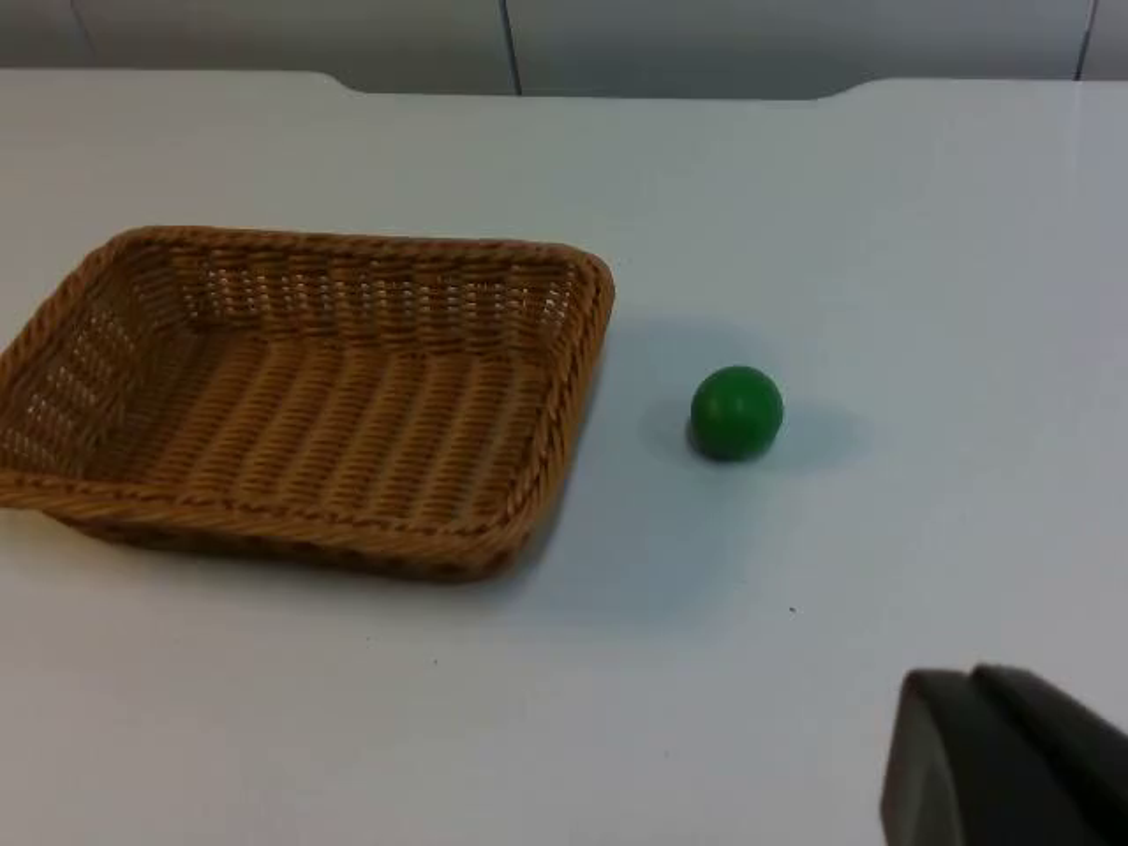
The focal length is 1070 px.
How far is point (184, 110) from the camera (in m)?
0.828
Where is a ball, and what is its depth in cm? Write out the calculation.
Position in the image: (735, 415)
Opposite edges: (734, 365), (734, 462)
Span in the image = 462 - 365 = 97 px
Physical span ≈ 4.6 cm
Distance from the camera = focal length · physical span / span in the image = 1070 · 4.6 / 97 = 50.7 cm
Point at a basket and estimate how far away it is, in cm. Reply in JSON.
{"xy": [355, 244], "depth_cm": 57.4}
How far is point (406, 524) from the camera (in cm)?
44.2
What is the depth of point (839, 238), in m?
0.625
